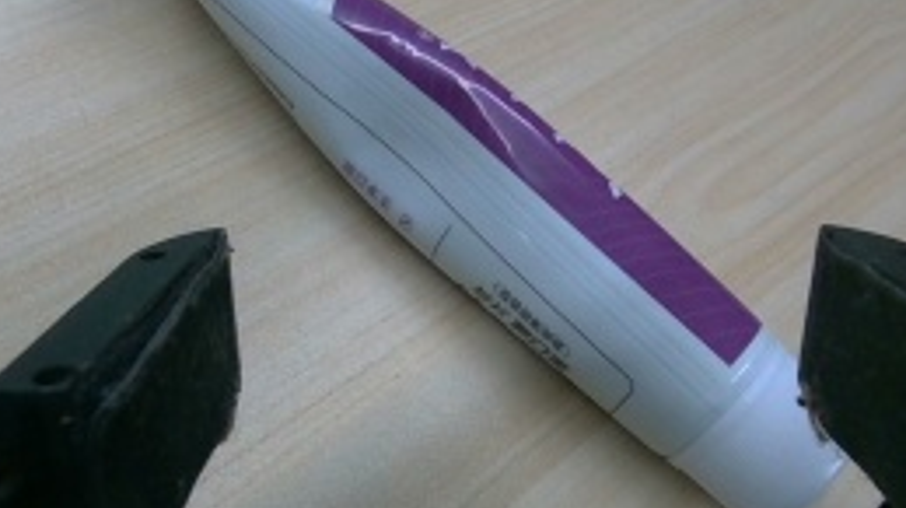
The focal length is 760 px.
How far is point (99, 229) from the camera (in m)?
0.150
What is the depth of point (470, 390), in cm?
14.5
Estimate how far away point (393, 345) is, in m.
0.148
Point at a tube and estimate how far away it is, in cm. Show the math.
Location: (487, 180)
Edge pixels: (388, 219), (504, 89)
Apparent size = sqrt((504 - 388)**2 + (219 - 89)**2) = 174 px
Real size ~ 3.4 cm
Distance from the camera = focal length * real size / apparent size = 760 * 3.4 / 174 = 14.9 cm
